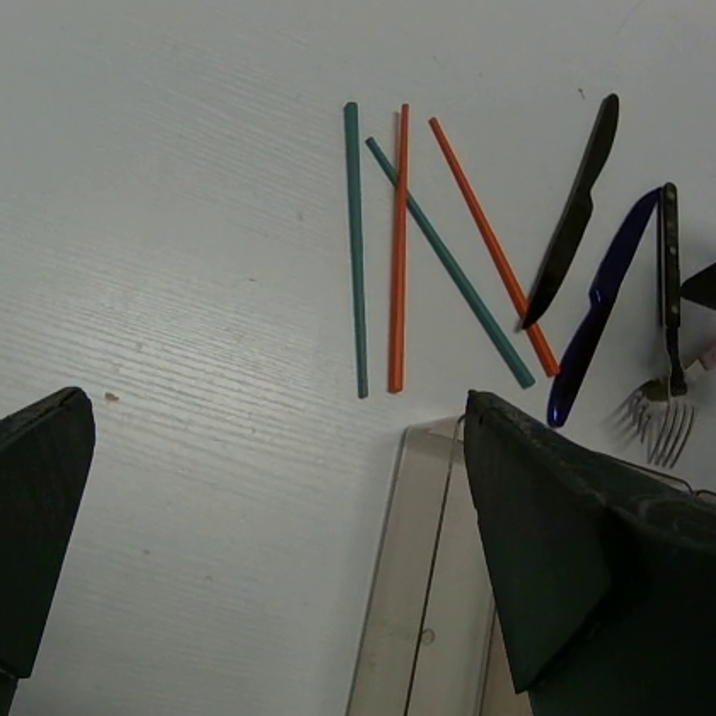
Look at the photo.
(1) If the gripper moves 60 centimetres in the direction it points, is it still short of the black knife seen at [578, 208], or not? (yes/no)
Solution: No.
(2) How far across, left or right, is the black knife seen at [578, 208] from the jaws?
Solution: Right: 20.0 centimetres.
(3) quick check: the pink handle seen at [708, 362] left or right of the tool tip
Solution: Right.
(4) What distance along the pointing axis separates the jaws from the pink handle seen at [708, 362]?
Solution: Approx. 20.5 centimetres.
